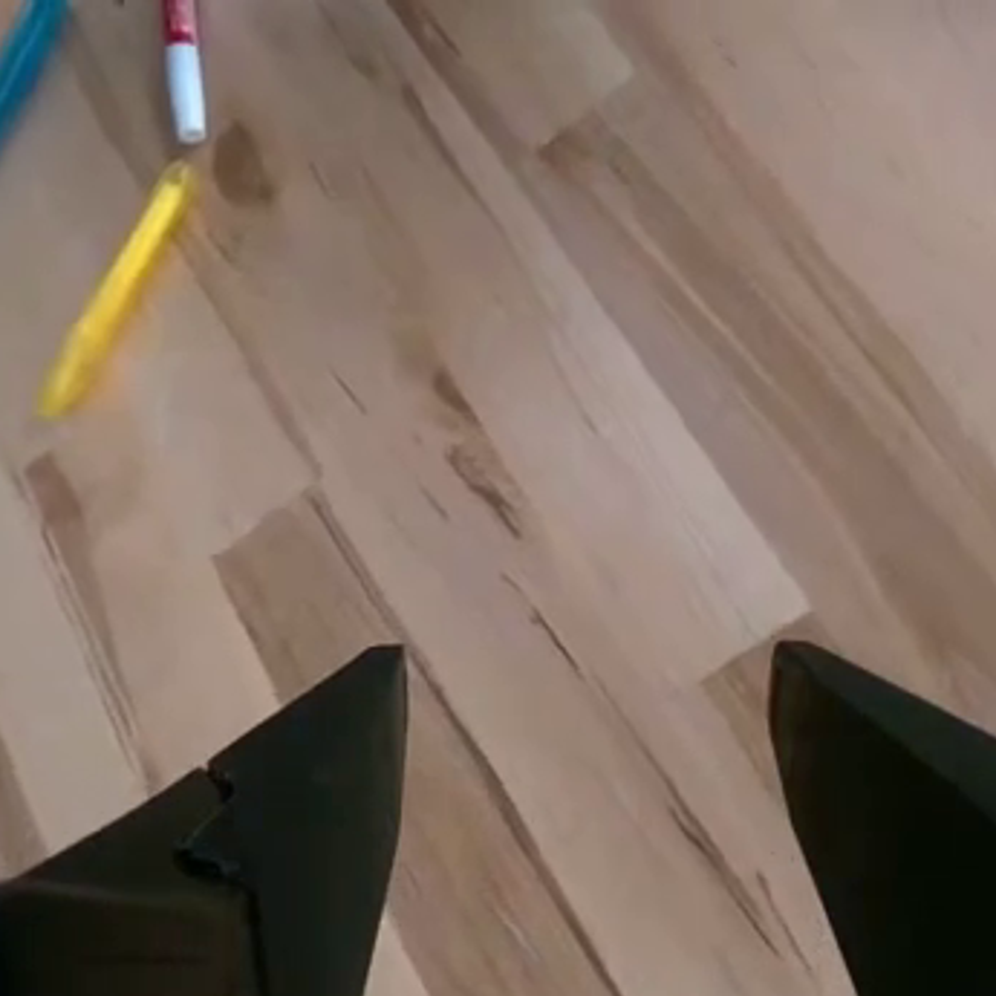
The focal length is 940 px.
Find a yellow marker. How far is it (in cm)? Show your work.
Pixel: (111, 304)
Opposite edges: (49, 416), (185, 165)
Apparent span = √((185 - 49)² + (416 - 165)²) = 285 px
Real span ≈ 8.9 cm
Distance = focal length × real span / apparent span = 940 × 8.9 / 285 = 29.4 cm
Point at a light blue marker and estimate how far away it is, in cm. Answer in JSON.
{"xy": [27, 44], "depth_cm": 31.2}
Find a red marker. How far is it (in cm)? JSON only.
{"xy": [183, 114], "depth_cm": 29.0}
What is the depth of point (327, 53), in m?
0.284
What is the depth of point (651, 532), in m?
0.235
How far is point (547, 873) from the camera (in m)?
0.231
